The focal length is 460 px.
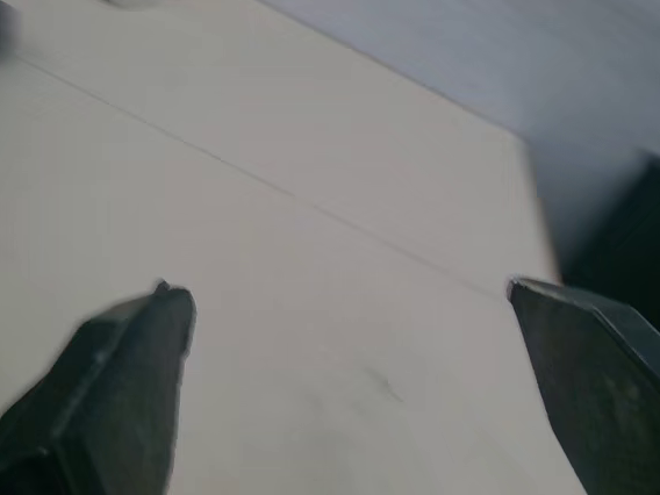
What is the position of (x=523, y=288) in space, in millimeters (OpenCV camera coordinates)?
(40, 9, 96)

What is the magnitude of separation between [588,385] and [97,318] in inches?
3.11

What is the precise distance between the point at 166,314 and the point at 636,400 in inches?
3.02

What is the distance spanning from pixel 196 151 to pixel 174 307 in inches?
9.61

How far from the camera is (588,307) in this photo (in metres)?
0.075

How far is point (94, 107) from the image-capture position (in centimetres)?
30.1

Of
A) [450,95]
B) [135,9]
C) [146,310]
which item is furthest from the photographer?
[450,95]

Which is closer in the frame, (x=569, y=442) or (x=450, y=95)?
(x=569, y=442)

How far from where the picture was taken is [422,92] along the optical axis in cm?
65.2

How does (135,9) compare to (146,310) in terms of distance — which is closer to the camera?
(146,310)

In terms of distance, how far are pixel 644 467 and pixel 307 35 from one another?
0.670 meters

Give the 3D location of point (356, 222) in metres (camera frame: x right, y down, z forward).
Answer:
(0.018, -0.017, 0.326)

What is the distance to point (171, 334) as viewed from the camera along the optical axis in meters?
0.086

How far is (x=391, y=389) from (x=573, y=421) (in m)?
0.134

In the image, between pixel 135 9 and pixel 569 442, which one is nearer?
pixel 569 442

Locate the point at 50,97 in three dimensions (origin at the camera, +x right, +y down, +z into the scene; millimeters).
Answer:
(-184, -99, 292)

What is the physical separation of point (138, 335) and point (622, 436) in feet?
0.242

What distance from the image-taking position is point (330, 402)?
0.623 ft

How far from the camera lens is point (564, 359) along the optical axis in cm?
8.0

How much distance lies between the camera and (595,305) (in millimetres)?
75

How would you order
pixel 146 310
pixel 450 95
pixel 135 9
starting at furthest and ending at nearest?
pixel 450 95
pixel 135 9
pixel 146 310

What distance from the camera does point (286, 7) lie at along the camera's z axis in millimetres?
620

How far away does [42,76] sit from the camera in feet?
0.997
